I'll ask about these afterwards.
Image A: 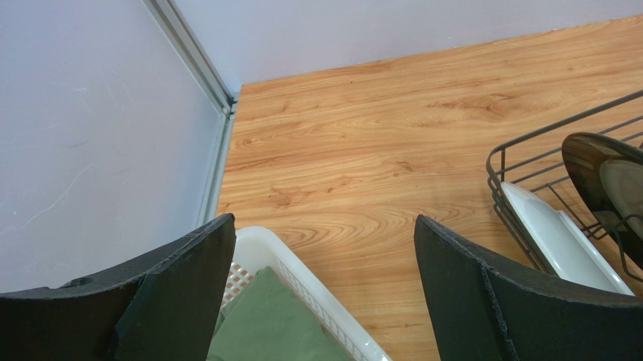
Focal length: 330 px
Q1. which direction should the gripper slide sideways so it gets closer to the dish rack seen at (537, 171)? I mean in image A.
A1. right

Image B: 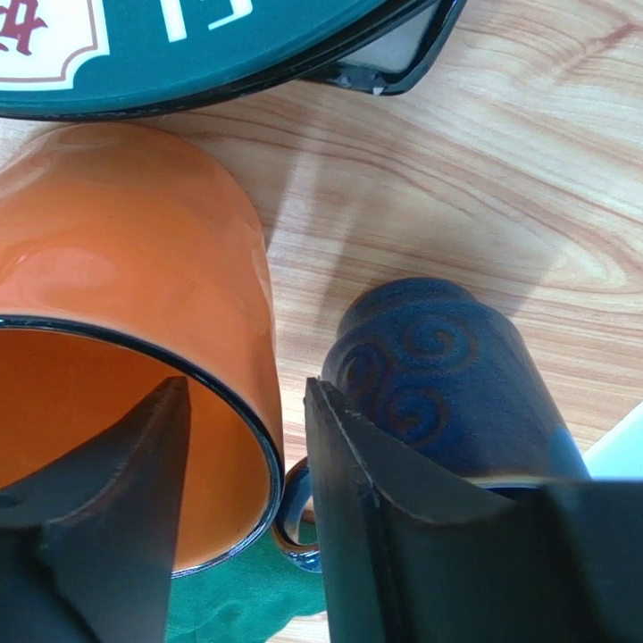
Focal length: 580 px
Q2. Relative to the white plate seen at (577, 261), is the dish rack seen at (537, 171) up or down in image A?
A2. up

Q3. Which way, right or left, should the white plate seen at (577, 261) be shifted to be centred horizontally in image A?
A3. left

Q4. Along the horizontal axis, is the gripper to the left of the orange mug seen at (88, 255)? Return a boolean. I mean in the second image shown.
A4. false

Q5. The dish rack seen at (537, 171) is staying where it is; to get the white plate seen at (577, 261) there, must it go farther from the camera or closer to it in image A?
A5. farther

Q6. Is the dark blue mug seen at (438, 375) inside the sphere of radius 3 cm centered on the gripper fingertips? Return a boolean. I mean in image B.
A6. false

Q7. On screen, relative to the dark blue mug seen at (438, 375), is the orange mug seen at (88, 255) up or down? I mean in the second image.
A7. up

